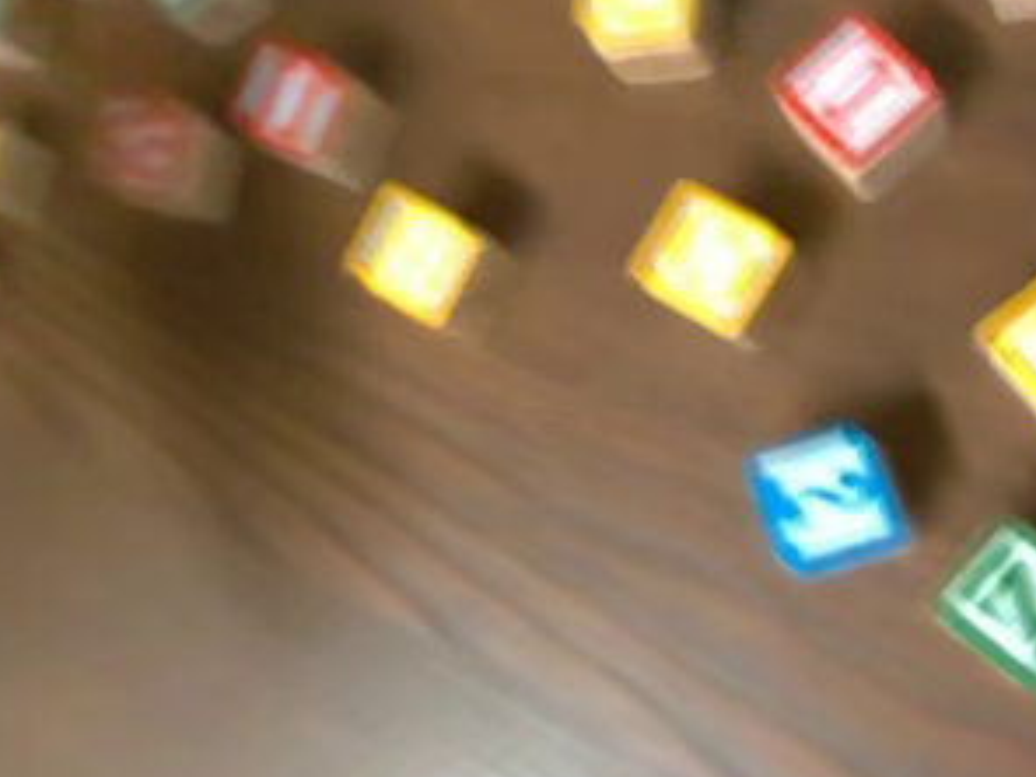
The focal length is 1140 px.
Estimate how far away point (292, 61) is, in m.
0.374
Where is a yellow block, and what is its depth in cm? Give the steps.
Location: (708, 260)
Opposite edges: (680, 310), (739, 206)
Size in the image = √((739 - 680)² + (310 - 206)²) = 120 px
Physical size ≈ 3.1 cm
Depth = focal length · physical size / size in the image = 1140 · 3.1 / 120 = 29.4 cm
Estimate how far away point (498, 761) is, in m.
0.342
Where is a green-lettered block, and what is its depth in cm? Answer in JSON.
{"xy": [1009, 593], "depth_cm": 26.0}
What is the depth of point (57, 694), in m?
0.423
